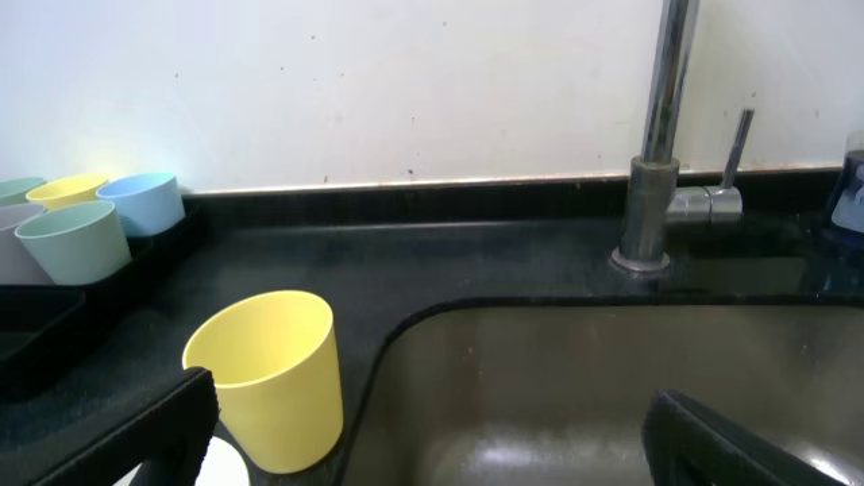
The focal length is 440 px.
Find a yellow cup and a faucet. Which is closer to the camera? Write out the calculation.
Yellow cup: at (265, 343), depth ≈ 26.9 cm
Faucet: at (662, 203), depth ≈ 36.9 cm
Comparison: 26.9 < 36.9
Closer: yellow cup
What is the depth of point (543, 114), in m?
0.46
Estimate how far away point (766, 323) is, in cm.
34.9
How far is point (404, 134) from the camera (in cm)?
48.0
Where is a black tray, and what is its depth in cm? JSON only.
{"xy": [68, 330], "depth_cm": 34.1}
